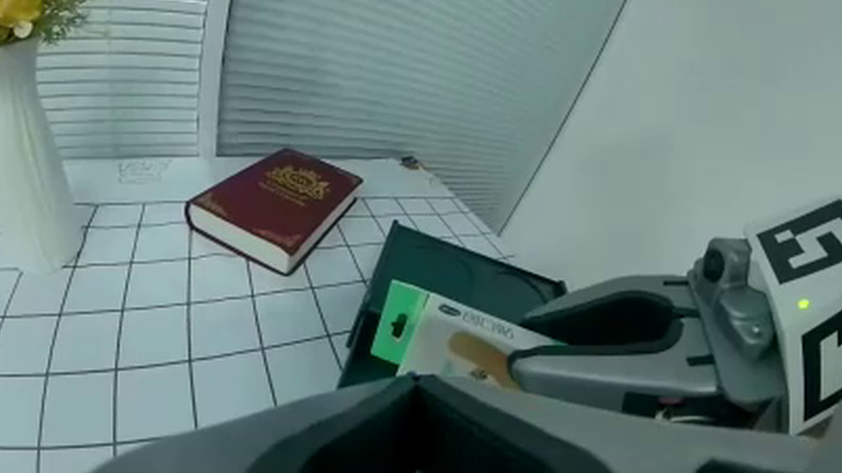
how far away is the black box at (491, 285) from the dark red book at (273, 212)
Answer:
28.0 centimetres
